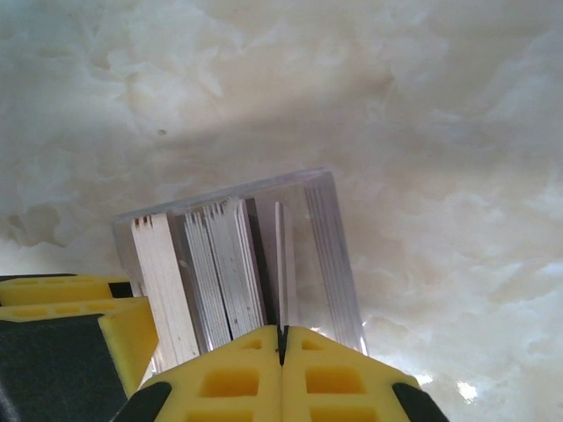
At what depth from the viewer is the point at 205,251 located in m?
0.12

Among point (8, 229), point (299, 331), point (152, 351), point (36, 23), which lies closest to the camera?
point (299, 331)

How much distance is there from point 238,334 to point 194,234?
3.9 cm

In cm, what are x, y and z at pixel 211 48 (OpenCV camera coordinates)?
(-3.7, -8.7, 18.0)

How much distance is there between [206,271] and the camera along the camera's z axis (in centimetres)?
12.5

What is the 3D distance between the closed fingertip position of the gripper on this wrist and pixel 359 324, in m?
0.10

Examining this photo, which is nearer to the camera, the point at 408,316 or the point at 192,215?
the point at 192,215

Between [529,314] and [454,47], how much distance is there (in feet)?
0.42

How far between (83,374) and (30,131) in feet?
0.54

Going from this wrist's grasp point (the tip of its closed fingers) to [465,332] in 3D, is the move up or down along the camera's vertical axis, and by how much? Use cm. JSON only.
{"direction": "down", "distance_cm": 2.2}

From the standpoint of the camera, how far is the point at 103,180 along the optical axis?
0.20 metres

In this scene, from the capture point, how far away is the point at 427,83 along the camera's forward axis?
0.521 feet

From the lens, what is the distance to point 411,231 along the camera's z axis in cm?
16.7

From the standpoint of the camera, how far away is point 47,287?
0.517 feet

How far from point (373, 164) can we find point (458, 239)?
54mm

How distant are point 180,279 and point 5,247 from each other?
0.17 meters

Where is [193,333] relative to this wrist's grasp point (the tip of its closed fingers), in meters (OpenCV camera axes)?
(-0.034, 0.009, 0.037)

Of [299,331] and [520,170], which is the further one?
[520,170]

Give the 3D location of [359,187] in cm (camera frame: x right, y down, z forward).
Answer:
(3.8, -1.3, 17.1)

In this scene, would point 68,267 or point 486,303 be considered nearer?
point 486,303

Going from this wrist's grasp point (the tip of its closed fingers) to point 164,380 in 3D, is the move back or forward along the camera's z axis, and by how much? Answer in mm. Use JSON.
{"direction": "back", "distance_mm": 28}

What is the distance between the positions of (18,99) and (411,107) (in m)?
0.23

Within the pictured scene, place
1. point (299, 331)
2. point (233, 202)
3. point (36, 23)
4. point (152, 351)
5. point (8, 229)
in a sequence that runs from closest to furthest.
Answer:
point (299, 331)
point (233, 202)
point (152, 351)
point (36, 23)
point (8, 229)

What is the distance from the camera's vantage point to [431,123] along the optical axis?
0.16 meters

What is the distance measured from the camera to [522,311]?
160 mm

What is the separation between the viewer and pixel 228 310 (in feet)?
0.40

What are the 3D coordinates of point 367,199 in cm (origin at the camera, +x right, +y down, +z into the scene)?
(4.2, -0.8, 17.0)
